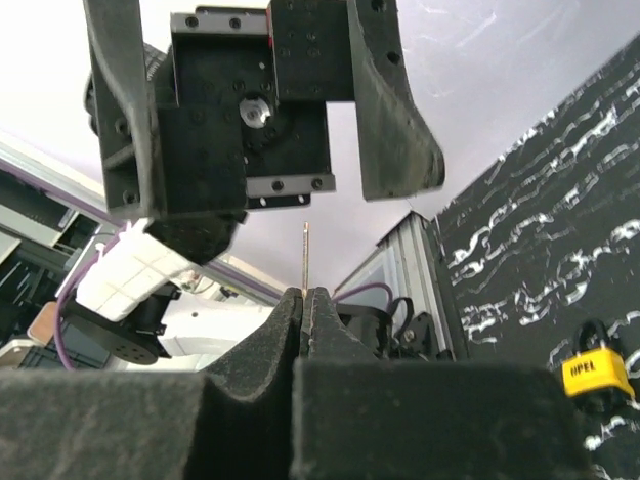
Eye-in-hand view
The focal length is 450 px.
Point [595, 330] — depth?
Estimated at 38.6 cm.
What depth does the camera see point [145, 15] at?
Maybe 59.5 cm.
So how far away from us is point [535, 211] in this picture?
Its depth is about 52.9 cm.
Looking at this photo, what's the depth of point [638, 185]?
That's 42.8 cm.
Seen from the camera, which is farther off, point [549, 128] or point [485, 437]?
Point [549, 128] is further.
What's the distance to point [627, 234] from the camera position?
It's roughly 41.1 cm from the lens.
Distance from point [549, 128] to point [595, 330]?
~30.9 cm
